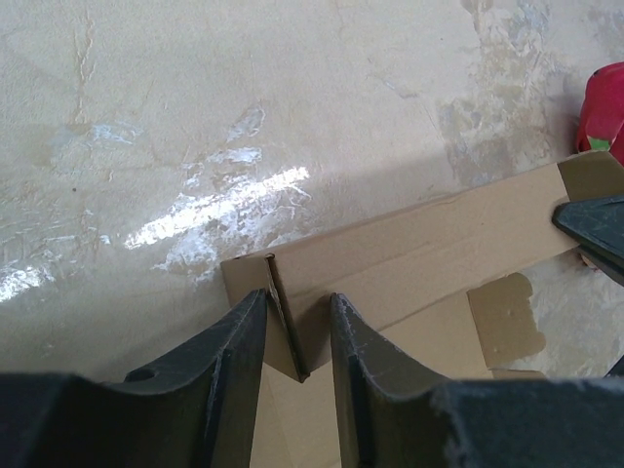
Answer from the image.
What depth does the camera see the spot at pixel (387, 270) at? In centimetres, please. about 16 centimetres
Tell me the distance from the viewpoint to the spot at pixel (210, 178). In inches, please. about 9 inches
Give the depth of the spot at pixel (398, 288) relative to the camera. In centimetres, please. about 16 centimetres
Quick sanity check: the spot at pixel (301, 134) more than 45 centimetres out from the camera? no
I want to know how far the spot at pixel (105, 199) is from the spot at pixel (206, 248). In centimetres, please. about 6 centimetres
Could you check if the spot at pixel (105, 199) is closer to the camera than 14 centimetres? no
